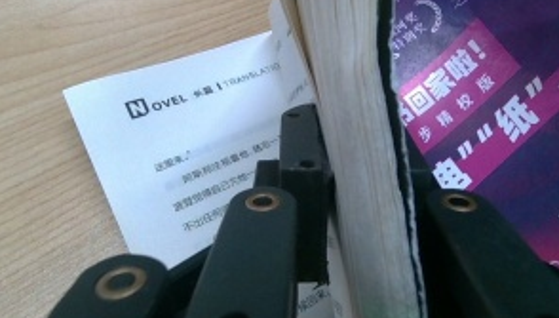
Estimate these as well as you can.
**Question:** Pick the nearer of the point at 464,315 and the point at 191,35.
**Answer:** point at 464,315

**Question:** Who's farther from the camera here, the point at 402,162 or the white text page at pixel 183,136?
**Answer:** white text page at pixel 183,136

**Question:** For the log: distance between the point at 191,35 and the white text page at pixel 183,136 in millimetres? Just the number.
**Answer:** 44

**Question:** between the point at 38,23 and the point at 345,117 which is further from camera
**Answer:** point at 38,23

